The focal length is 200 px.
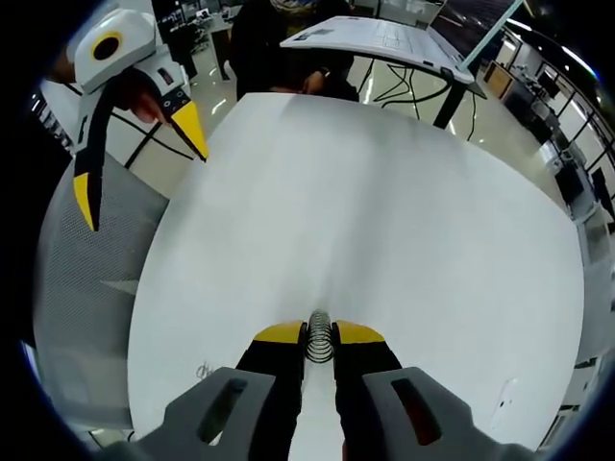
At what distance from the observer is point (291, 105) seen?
316 mm

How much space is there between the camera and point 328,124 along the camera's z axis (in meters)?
0.295

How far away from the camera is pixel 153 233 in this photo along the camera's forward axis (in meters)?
0.237

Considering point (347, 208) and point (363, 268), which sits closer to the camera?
point (363, 268)

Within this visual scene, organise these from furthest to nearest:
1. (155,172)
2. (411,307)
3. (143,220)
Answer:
(155,172) > (143,220) > (411,307)

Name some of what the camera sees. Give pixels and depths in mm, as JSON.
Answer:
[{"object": "small spring", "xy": [319, 337], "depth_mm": 107}]

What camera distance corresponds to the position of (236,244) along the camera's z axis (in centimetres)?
22.2

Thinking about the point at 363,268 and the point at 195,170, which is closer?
the point at 363,268

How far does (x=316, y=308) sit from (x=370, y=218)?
0.396 feet

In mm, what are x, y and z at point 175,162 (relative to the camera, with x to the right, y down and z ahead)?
(-1170, -600, 1323)

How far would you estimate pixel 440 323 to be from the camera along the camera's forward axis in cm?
19.0

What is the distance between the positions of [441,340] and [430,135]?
1.101 feet

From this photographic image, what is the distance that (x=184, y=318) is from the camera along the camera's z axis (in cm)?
18.7

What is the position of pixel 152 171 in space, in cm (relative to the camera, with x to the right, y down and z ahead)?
(-142.9, -55.4, 128.8)

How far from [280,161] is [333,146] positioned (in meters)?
0.082

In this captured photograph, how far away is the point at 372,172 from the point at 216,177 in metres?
0.217

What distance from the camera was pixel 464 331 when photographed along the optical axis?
184 millimetres

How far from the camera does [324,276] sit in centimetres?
21.1
